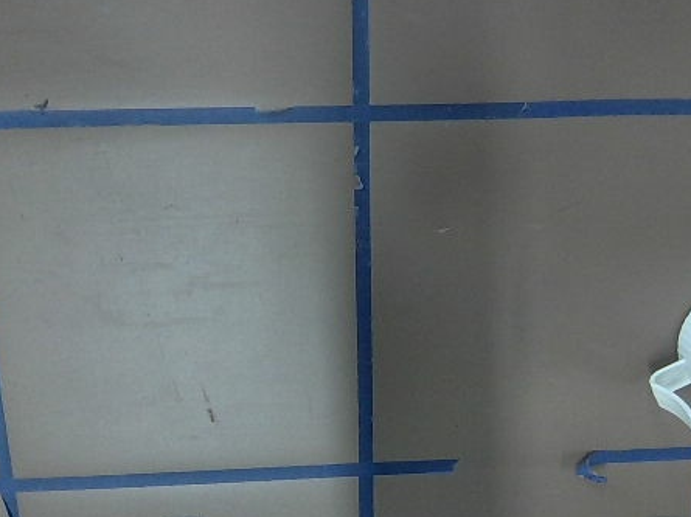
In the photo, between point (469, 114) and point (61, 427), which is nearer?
point (469, 114)

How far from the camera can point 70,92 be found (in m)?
0.43

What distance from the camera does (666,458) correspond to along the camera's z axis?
1.633 ft

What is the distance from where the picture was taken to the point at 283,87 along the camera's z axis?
17.16 inches

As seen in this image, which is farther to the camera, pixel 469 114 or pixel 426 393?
pixel 426 393

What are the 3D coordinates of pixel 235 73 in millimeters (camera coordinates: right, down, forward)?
(-65, -110, 433)

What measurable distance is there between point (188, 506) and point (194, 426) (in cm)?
6.0

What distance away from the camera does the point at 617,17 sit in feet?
1.43

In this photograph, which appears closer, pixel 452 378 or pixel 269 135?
pixel 269 135

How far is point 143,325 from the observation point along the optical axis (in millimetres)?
462

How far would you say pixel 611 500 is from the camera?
0.50 metres

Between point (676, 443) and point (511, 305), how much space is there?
0.524ft

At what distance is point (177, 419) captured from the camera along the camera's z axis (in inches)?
18.76

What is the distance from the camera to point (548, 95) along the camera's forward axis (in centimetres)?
44.3

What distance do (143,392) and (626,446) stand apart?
1.088 ft

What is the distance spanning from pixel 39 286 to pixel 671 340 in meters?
0.41

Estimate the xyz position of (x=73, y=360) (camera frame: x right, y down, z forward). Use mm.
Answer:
(-174, 66, 465)

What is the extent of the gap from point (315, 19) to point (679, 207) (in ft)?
0.85

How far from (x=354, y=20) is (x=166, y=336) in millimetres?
228

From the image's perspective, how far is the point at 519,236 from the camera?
1.511ft

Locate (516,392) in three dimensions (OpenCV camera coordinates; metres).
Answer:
(0.116, 0.090, 0.482)
